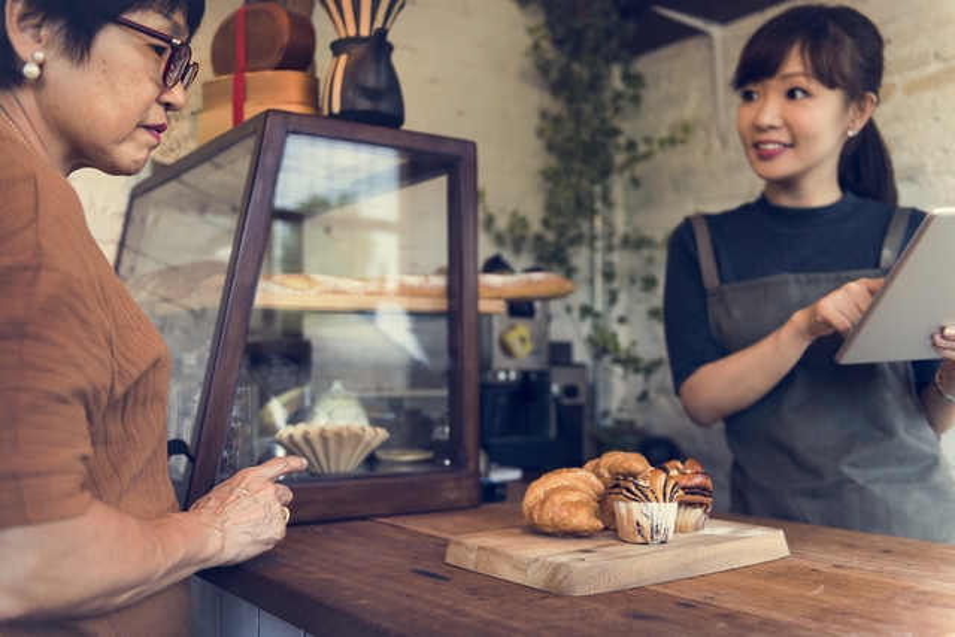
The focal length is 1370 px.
How long is the paper coffee filter at (332,445) at its longest point? (Unit: feet)
0.5 feet
Say how far the paper coffee filter at (332,445) is from the croissant at (564,503). (Unit: feet)
1.4 feet
is the glass display case at (317,312) thinner than 2 feet across
Return a boolean.
true
Planning a pinch grasp: is the croissant at (564,503) narrower than the 0.2 feet finger gap? Return a boolean.
false
